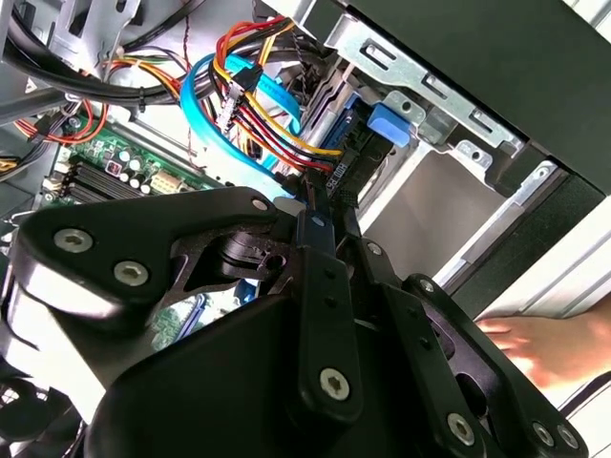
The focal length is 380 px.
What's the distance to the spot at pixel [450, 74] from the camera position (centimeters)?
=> 12.7 cm
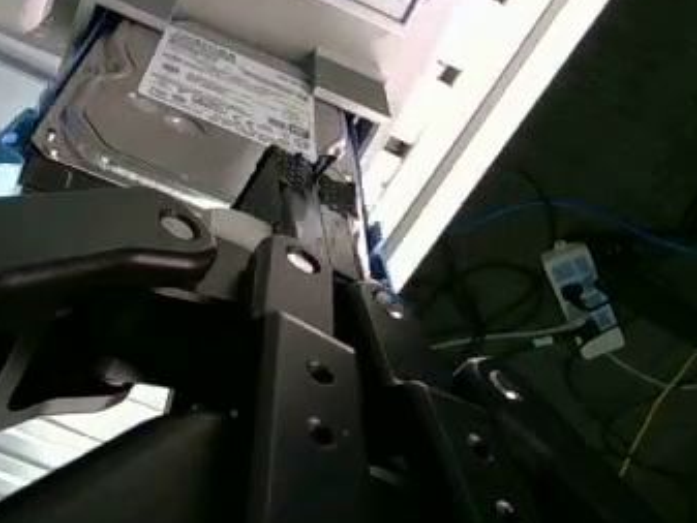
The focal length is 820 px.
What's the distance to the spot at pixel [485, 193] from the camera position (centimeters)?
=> 129.8 cm
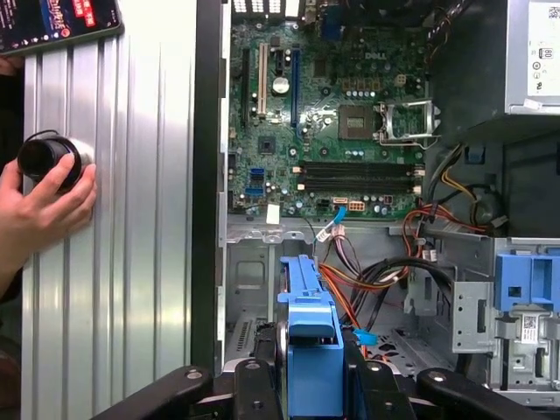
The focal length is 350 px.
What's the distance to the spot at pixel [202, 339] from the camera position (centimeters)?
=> 27.2 cm
